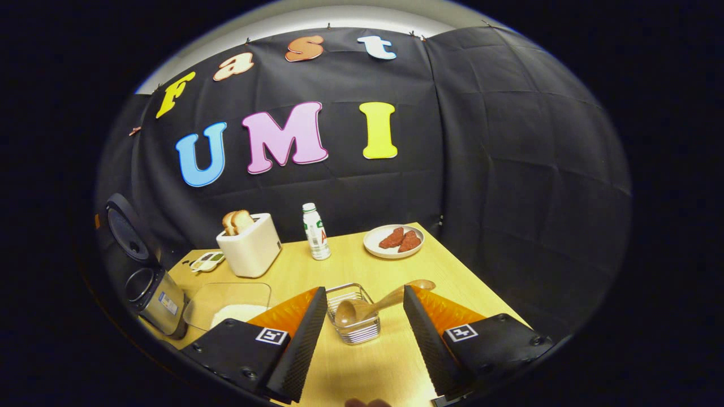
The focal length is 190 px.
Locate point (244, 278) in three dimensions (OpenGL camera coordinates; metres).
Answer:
(-0.385, -0.258, -0.461)

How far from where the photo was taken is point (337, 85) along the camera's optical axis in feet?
2.25

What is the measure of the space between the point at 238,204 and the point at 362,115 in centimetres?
75.0

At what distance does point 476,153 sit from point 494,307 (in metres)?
0.80

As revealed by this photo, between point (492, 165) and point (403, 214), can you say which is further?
point (403, 214)

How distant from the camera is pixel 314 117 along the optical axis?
706 millimetres

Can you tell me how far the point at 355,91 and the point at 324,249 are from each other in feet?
2.65

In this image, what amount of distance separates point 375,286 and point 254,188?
0.68 m

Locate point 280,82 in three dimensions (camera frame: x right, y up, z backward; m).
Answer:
(-0.397, 0.685, -0.597)

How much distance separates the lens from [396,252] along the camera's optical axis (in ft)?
1.83

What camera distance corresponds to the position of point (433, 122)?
86.0 cm

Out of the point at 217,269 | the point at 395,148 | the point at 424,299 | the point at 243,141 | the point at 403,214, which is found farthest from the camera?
the point at 403,214

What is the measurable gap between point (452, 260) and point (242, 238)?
2.002 feet

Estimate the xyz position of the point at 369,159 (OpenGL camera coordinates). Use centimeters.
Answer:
(2.8, 26.1, -82.4)

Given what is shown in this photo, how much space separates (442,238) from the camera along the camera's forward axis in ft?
3.37

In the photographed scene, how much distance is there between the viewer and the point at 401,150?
0.85 metres

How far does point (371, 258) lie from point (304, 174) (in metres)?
0.49

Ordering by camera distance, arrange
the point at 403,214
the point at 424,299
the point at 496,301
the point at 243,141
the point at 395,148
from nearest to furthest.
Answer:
1. the point at 424,299
2. the point at 496,301
3. the point at 243,141
4. the point at 395,148
5. the point at 403,214

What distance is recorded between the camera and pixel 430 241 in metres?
0.61

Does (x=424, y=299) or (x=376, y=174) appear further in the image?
(x=376, y=174)

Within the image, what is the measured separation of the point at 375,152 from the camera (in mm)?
824

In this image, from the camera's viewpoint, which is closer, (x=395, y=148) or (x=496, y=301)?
(x=496, y=301)

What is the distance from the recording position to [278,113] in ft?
2.14
